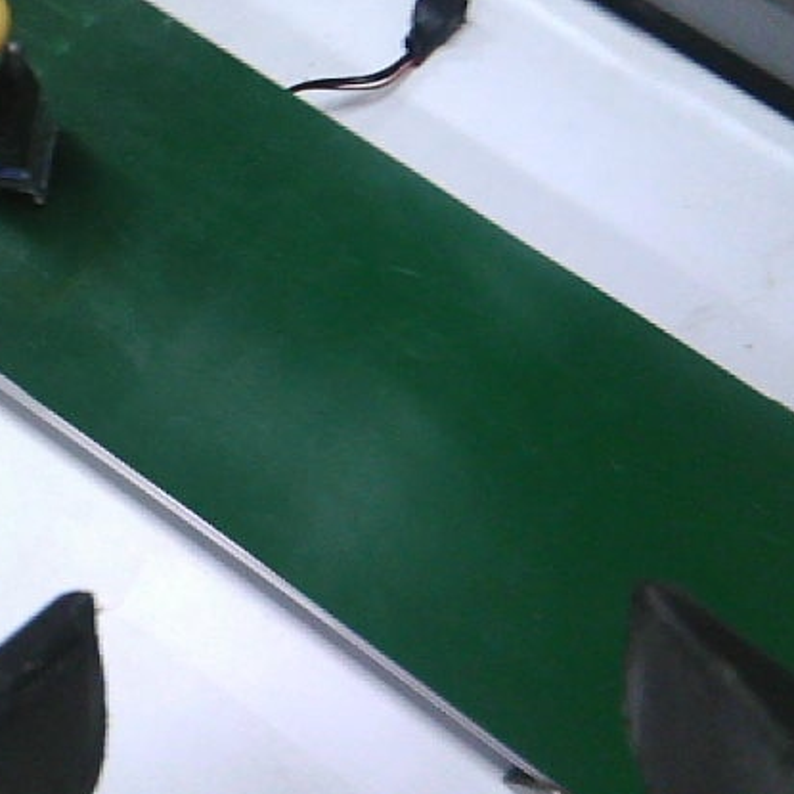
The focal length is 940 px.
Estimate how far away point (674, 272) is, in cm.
41.6
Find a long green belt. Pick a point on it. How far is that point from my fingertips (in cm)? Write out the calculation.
Where the fingertips would meet: pixel (387, 661), depth ≈ 11.7 cm
Long green belt: pixel (418, 416), depth ≈ 31.0 cm
Ahead = object depth - fingertip depth = 31.0 - 11.7 = 19.3 cm
Right of the fingertips ≈ 1.5 cm
Down from the fingertips ≈ -2.7 cm
Total distance = √(ahead² + right² + down²) = √(19.3² + 1.5² + (-2.7)²) = 19.5 cm
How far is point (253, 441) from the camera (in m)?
0.302
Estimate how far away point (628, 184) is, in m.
0.430
